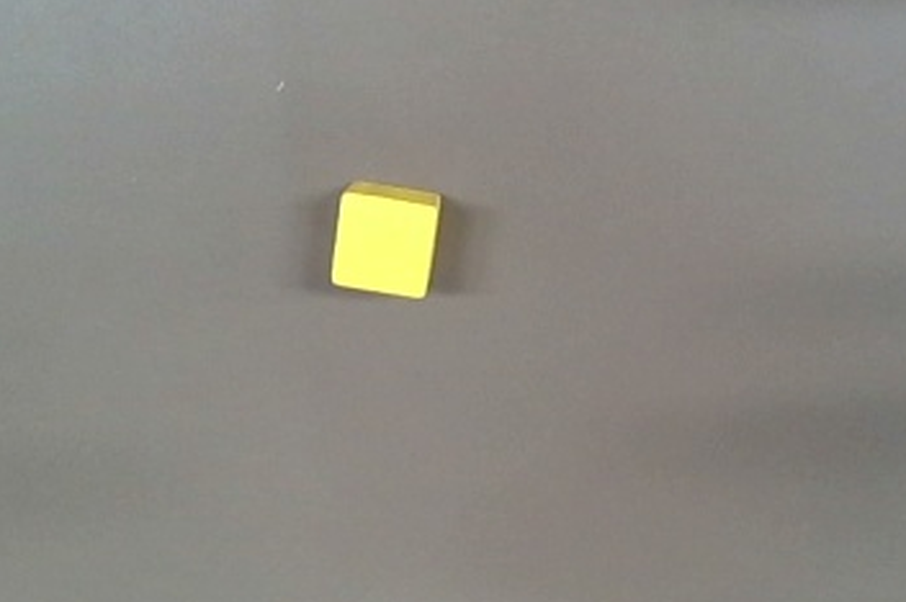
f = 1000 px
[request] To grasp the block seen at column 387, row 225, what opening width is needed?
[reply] About 4.8 centimeters.
